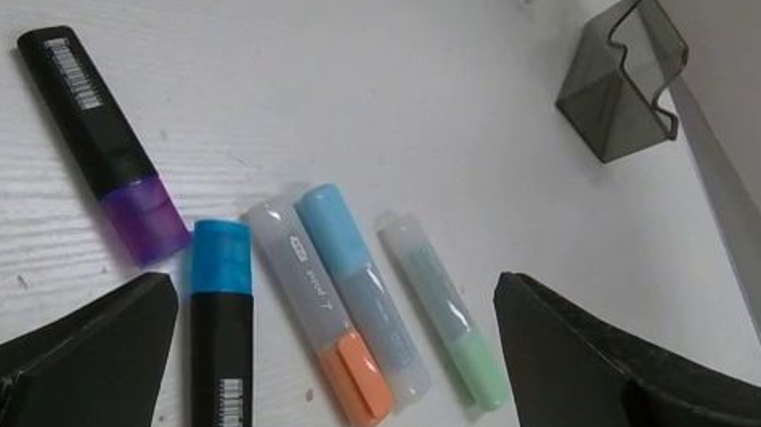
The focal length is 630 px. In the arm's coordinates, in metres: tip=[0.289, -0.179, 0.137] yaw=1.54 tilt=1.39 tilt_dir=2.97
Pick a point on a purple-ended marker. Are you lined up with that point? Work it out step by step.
Purple-ended marker: at (122, 178)
Spot straight below the gripper: (135, 376)
Error right in the picture ≈ -0.022 m
Error up in the picture ≈ 0.072 m
Picture right, in the arm's axes = (cos(yaw), sin(yaw)) = (cos(1.54), sin(1.54)) = (0.031, 1.000)
Picture up, in the arm's axes = (-sin(yaw), cos(yaw)) = (-1.000, 0.031)
Move = error right × picture right + error up × picture up = -0.022 × (0.031, 1.000) + 0.072 × (-1.000, 0.031) = (-0.073, -0.020) m
New position = tip + move = (0.289, -0.179) + (-0.073, -0.020) = (0.216, -0.199) m
Length of the move = √((-0.073)² + (-0.020)²) = 0.076 m
Lined up (within 0.02 m)? 0.076 ≥ 0.02, so no
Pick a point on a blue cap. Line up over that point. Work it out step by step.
Blue cap: at (219, 239)
Spot straight below the gripper: (135, 376)
Error right in the picture ≈ 0.021 m
Error up in the picture ≈ 0.058 m
Picture right, in the arm's axes = (cos(yaw), sin(yaw)) = (cos(1.54), sin(1.54)) = (0.031, 1.000)
Picture up, in the arm's axes = (-sin(yaw), cos(yaw)) = (-1.000, 0.031)
Move = error right × picture right + error up × picture up = 0.021 × (0.031, 1.000) + 0.058 × (-1.000, 0.031) = (-0.057, 0.023) m
New position = tip + move = (0.289, -0.179) + (-0.057, 0.023) = (0.232, -0.156) m
Length of the move = √((-0.057)² + 0.023²) = 0.061 m
Already lined up (within 0.02 m)? 0.061 ≥ 0.02, so no
